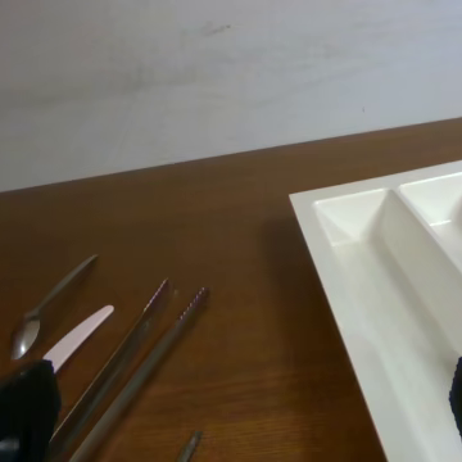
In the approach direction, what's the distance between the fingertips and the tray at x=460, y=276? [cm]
17.1 centimeters
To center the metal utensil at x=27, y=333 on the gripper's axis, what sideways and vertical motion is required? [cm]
left: 19.9 centimeters and down: 16.3 centimeters
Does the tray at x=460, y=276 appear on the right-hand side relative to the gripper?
yes
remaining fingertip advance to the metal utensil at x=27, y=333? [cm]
21.1 centimeters
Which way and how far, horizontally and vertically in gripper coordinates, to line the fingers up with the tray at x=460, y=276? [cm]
right: 13.8 centimeters and down: 8.0 centimeters
